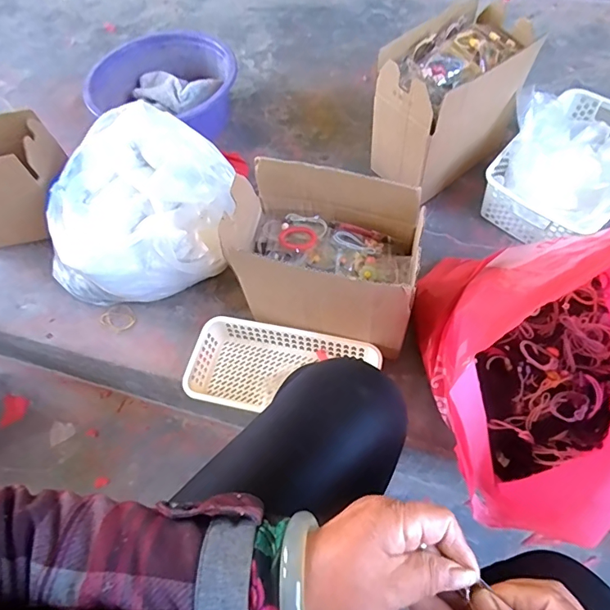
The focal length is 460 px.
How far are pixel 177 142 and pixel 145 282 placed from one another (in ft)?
0.734

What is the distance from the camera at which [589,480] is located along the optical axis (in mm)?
462

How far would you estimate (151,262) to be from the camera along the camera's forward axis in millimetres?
680

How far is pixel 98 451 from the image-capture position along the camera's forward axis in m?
0.867

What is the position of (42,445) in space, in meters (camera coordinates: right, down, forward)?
(-0.496, 0.268, 0.877)

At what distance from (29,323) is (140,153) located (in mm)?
340

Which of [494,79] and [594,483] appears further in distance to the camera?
[494,79]

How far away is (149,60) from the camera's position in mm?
974

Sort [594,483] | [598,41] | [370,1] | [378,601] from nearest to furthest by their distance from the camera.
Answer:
[378,601] → [594,483] → [598,41] → [370,1]

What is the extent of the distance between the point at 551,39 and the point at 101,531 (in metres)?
1.243

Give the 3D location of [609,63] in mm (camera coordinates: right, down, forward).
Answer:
(656, -519, 982)

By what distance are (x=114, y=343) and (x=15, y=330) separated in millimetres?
180

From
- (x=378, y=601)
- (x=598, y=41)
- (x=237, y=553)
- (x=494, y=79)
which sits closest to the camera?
(x=378, y=601)

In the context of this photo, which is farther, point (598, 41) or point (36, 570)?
point (598, 41)

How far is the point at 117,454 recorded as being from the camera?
0.858 meters

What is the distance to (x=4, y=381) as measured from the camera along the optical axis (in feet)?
3.106

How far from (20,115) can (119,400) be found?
20.50 inches

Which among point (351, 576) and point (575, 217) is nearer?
point (351, 576)

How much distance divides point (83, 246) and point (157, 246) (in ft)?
0.376

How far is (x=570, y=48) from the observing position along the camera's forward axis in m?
1.012

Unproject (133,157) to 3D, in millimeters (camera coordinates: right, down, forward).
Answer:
(-275, -236, 752)

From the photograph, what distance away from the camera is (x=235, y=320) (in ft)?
2.258

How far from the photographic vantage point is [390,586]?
24.4 cm
